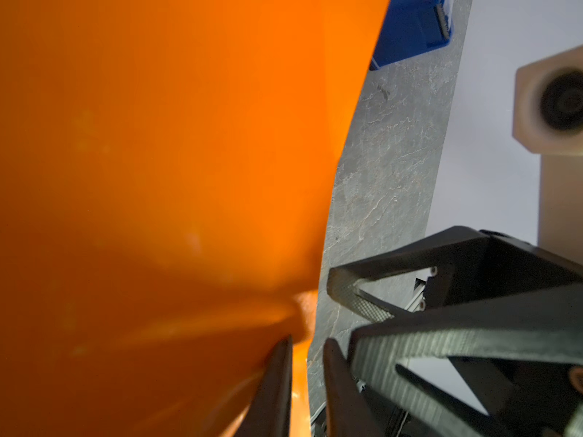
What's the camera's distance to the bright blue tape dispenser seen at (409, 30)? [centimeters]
16.7
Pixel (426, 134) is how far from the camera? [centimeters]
36.8
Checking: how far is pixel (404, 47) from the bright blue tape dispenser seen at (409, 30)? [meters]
0.014
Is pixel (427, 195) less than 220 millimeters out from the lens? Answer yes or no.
No
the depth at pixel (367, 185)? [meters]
0.270
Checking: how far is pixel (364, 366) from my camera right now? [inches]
3.1
